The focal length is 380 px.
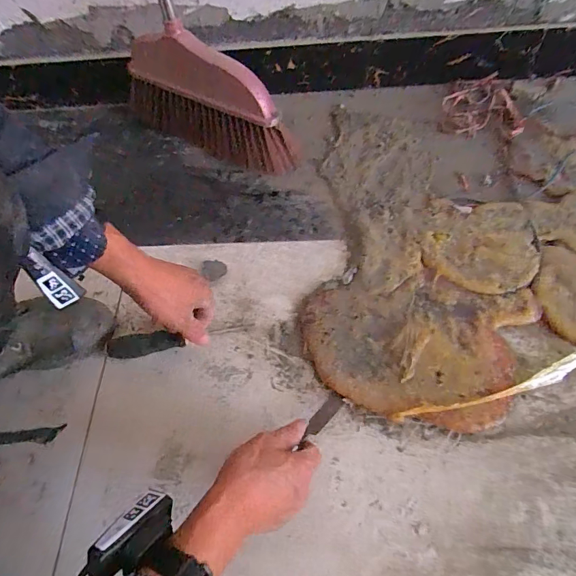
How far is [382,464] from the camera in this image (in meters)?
0.434

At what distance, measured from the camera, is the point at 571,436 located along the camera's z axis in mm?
433

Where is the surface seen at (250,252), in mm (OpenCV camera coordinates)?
(-57, -54, 574)

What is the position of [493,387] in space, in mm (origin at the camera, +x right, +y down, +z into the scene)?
(244, 118, 453)

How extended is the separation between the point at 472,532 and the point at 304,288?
13.21 inches

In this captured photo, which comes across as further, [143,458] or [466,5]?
[466,5]

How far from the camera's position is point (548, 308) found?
496 millimetres

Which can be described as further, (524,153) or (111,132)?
(111,132)

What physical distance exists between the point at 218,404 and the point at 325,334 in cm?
16.1

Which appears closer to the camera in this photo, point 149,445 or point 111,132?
point 149,445

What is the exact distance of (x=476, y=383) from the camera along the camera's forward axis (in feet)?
1.494

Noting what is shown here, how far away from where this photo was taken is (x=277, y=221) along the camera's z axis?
598mm

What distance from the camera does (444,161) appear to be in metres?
0.628

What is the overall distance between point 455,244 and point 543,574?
0.385 m

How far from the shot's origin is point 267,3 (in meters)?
0.606

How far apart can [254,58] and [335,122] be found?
180mm

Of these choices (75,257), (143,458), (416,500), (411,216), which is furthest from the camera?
(411,216)

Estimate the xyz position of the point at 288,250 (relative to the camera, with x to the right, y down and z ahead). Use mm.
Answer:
(1, -57, 573)

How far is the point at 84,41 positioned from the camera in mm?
658

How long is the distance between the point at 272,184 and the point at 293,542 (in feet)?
1.642

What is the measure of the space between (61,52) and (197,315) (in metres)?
0.576

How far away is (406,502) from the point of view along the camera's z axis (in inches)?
16.25

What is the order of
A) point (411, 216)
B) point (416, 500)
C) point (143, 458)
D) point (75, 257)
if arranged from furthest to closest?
1. point (411, 216)
2. point (143, 458)
3. point (416, 500)
4. point (75, 257)
